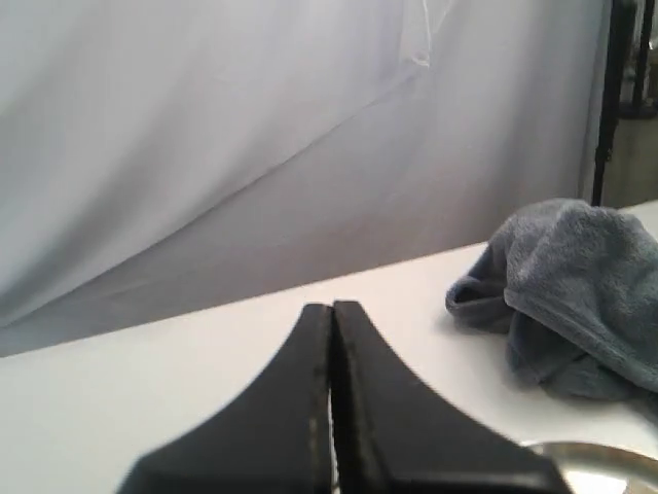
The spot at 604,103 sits 125 centimeters from the camera.
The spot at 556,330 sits 50 centimeters from the camera.
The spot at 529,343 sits 53 centimeters from the camera.
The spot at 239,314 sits 69 centimeters from the camera.
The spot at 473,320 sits 62 centimeters from the camera.
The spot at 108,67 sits 93 centimeters from the camera.
